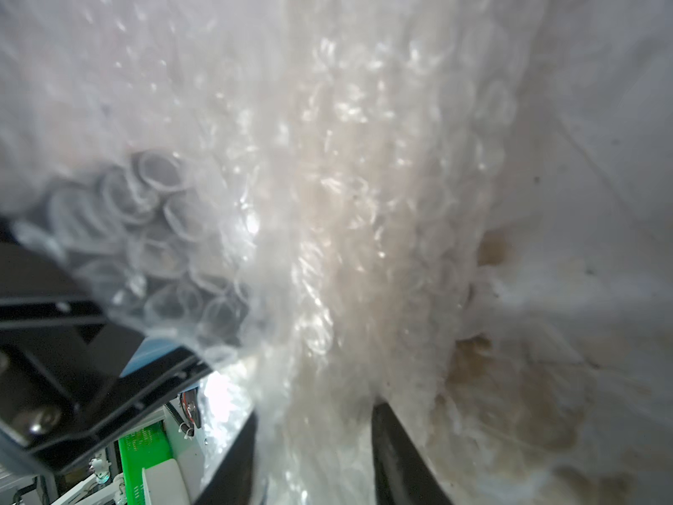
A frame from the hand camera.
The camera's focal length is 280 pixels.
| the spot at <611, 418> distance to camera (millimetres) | 76 |
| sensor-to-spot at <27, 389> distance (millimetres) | 65 |
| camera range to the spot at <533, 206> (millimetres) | 82 |
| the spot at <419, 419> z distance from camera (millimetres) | 112 |
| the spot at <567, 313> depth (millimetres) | 80 |
